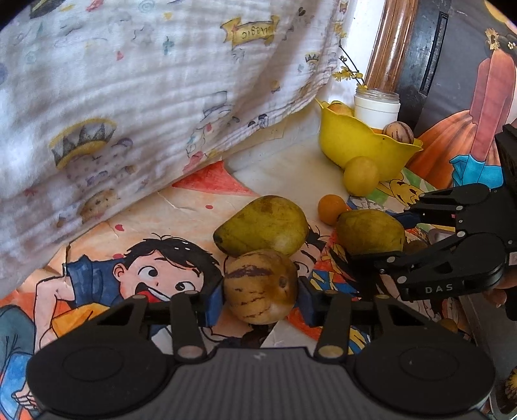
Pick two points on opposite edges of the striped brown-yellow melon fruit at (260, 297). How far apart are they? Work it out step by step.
True size ≈ 4.4 cm
Edges: (260, 249), (260, 325)
Size in pixels = 325 − 249 = 76 px
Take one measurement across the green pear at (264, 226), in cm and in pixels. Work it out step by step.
True size ≈ 6.8 cm
Edges: (219, 226), (308, 226)
Size in pixels = 308 − 219 = 89 px
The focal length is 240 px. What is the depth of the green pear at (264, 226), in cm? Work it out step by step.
Depth = focal length × true size ÷ size in pixels = 240 × 6.8 ÷ 89 = 18.3 cm
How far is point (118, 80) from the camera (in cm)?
8.3
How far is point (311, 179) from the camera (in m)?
0.34
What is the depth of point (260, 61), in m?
0.17
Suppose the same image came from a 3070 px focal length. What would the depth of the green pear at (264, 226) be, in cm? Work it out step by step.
Depth = focal length × true size ÷ size in pixels = 3070 × 6.8 ÷ 89 = 234.6 cm
